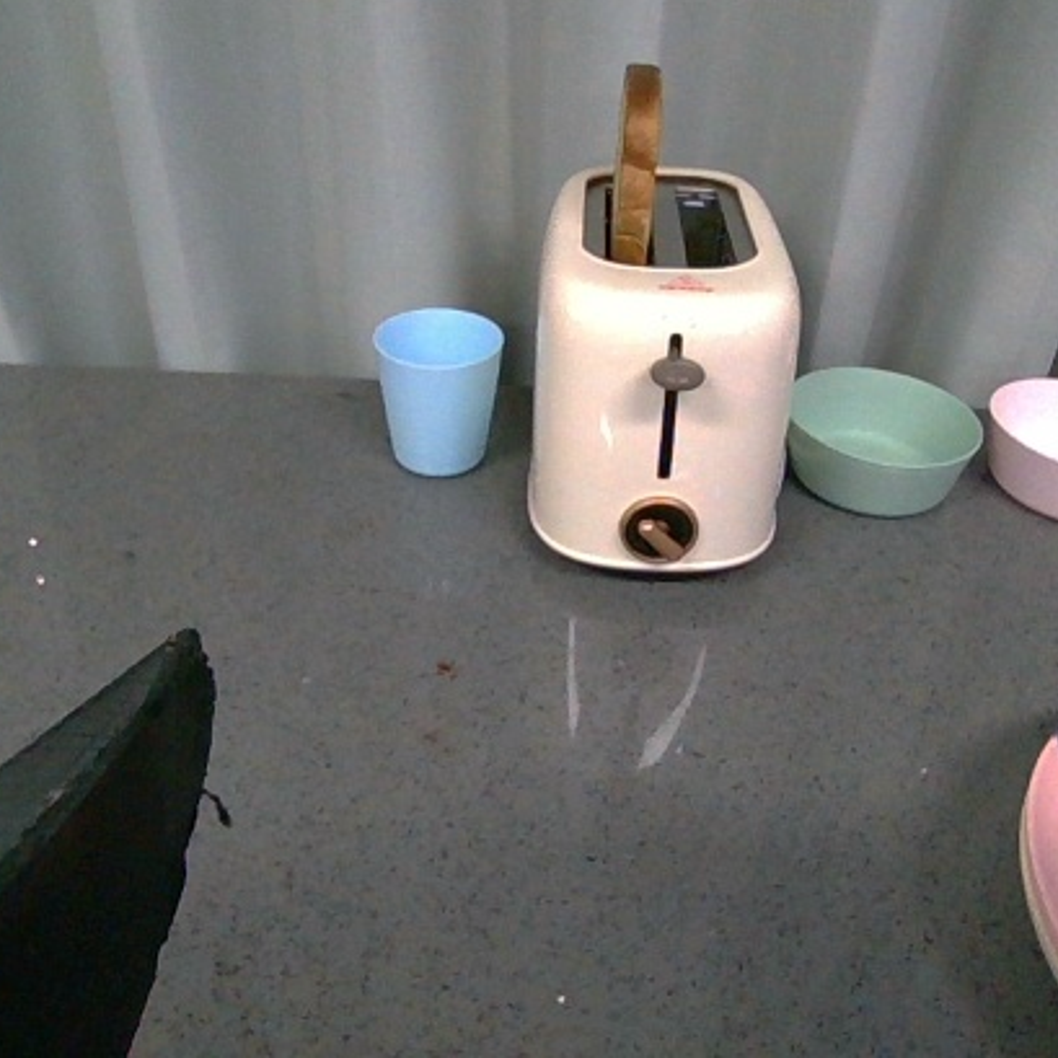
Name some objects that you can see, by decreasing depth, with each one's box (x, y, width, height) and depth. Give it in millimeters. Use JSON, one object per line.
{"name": "green bowl", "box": [789, 367, 194, 150], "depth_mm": 689}
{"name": "blue cup", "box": [375, 308, 129, 168], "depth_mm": 592}
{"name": "bread slice", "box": [610, 65, 52, 201], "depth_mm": 526}
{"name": "cream toaster", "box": [528, 163, 271, 411], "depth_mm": 461}

